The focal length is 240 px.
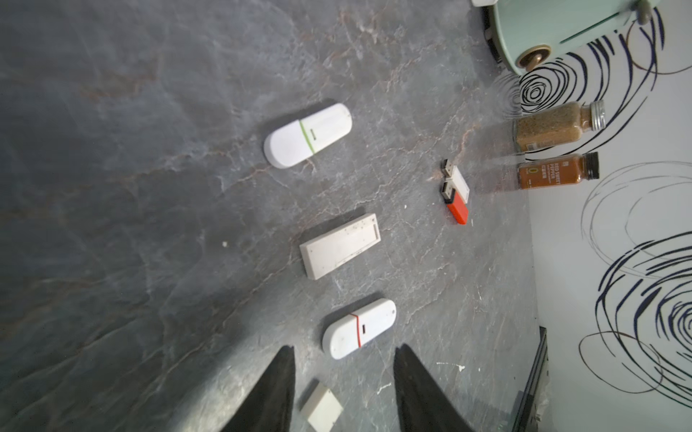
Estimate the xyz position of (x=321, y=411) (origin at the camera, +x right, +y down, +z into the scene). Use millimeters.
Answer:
(-11, 91, 122)

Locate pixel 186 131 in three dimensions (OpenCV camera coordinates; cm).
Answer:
(-6.0, -3.1, 9.3)

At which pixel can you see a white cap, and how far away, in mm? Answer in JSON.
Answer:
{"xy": [323, 410], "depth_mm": 122}

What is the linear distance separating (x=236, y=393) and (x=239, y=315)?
0.030m

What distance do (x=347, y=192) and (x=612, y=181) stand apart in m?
0.616

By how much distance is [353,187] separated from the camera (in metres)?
0.154

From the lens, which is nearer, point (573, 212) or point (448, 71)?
point (448, 71)

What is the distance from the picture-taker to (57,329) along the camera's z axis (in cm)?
6.9

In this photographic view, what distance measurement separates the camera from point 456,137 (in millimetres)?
269

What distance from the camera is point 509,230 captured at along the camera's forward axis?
1.319 feet

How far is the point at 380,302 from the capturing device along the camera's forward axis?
16.0 centimetres

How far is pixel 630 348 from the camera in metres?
0.492

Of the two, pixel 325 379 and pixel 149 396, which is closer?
pixel 149 396

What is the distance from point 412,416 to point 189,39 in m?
0.148

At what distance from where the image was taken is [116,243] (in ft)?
0.256

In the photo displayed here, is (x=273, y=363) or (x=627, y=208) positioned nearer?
(x=273, y=363)

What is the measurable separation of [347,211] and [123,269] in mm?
105

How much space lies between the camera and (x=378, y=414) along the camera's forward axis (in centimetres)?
16.3
